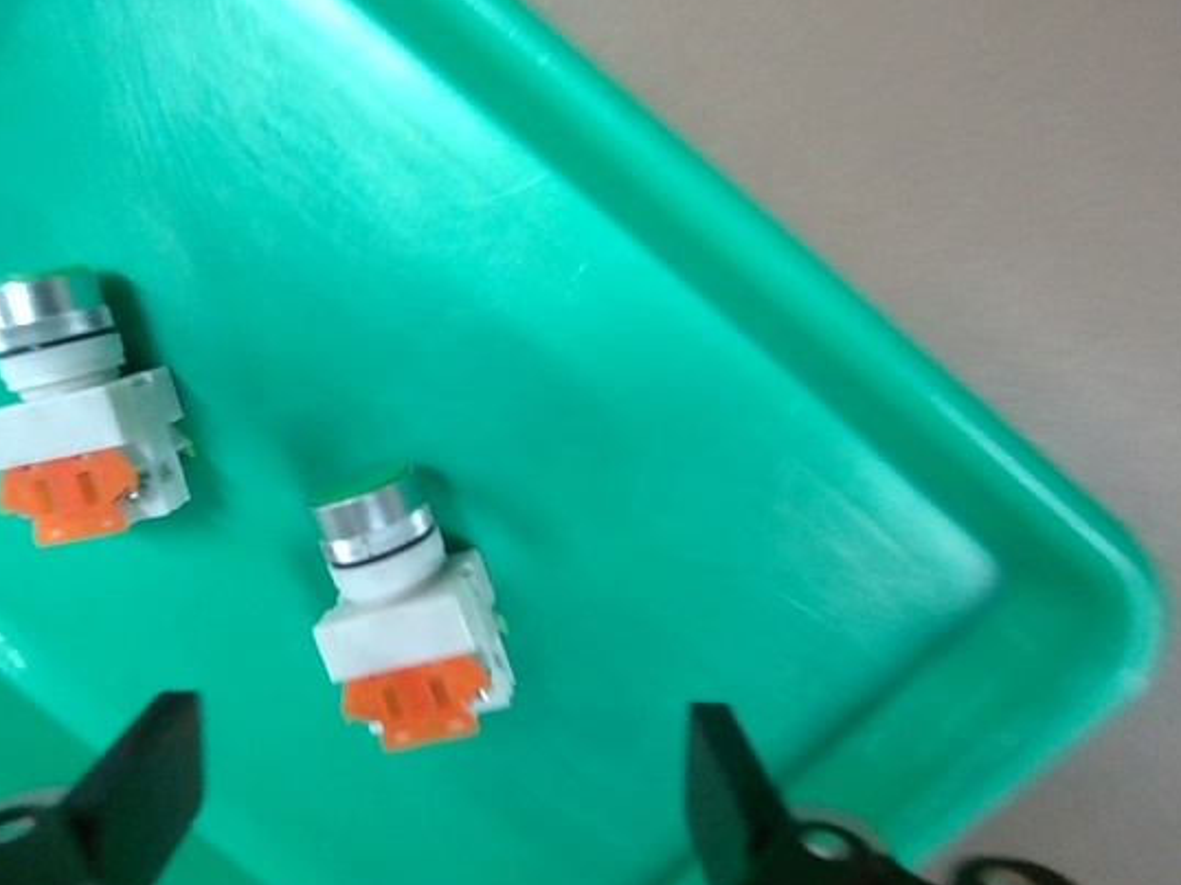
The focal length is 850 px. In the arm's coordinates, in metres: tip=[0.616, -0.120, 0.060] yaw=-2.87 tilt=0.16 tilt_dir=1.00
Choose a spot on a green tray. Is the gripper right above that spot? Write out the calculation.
Green tray: at (400, 236)
Spot straight below the gripper: (470, 675)
Error right in the picture ≈ -0.018 m
Error up in the picture ≈ 0.099 m
Picture right, in the arm's axes = (cos(yaw), sin(yaw)) = (cos(-2.87), sin(-2.87)) = (-0.963, -0.268)
Picture up, in the arm's axes = (-sin(yaw), cos(yaw)) = (0.268, -0.963)
Move = error right · picture right + error up · picture up = -0.018 · (-0.963, -0.268) + 0.099 · (0.268, -0.963) = (0.044, -0.091) m
Goal = tip + move = (0.616, -0.120) + (0.044, -0.091) = (0.660, -0.211) m
Distance to move = √(0.044² + (-0.091)²) = 0.101 m
Lined up (within 0.02 m)? 0.101 ≥ 0.02, so no
